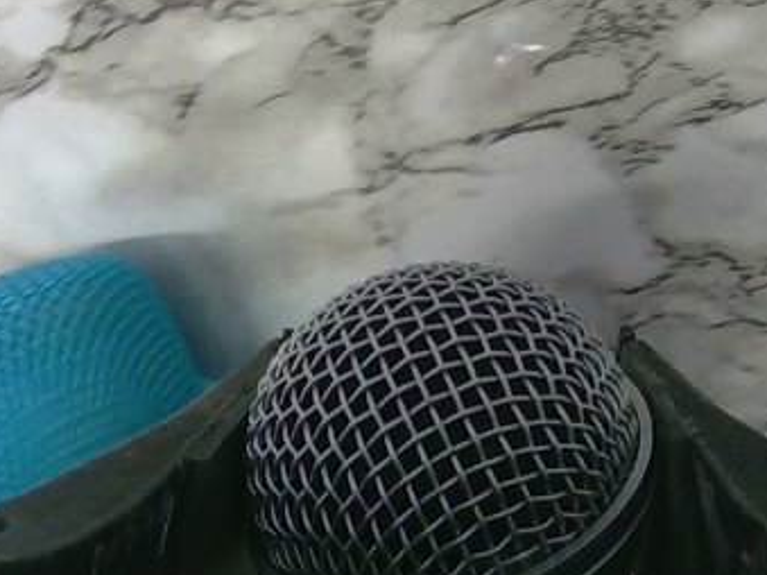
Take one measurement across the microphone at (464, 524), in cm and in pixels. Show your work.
Real span ≈ 4.6 cm
Edges: (257, 527), (642, 522)
Span in pixels = √((642 − 257)² + (527 − 522)²) = 385 px
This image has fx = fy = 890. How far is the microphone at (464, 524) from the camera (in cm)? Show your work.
Depth = focal length × real span ÷ span in pixels = 890 × 4.6 ÷ 385 = 10.6 cm
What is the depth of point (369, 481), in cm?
10.1
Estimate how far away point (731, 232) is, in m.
0.141
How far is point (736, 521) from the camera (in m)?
0.078
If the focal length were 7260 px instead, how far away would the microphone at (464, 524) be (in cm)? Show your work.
Depth = focal length × real span ÷ span in pixels = 7260 × 4.6 ÷ 385 = 86.7 cm
